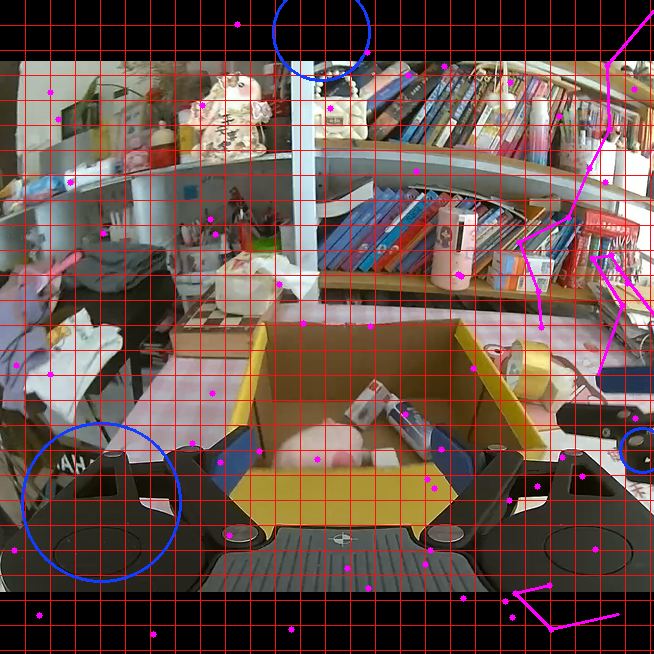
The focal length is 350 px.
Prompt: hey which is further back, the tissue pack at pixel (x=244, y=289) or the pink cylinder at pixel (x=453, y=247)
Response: The pink cylinder is more distant.

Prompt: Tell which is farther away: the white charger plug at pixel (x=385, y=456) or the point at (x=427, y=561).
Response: My answer is the white charger plug at pixel (x=385, y=456).

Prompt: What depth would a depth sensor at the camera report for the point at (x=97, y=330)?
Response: Estimated at 0.563 m.

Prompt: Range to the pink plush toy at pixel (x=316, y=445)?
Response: Maybe 0.286 m.

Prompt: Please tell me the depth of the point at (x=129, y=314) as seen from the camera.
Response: Maybe 0.619 m.

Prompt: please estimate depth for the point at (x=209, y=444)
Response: Maybe 0.382 m.

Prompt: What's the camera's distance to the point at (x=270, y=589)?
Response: It's 0.043 m away.

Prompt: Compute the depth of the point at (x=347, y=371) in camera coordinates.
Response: It's roughly 0.427 m from the lens.

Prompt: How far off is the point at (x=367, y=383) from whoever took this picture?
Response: Approximately 0.436 m.

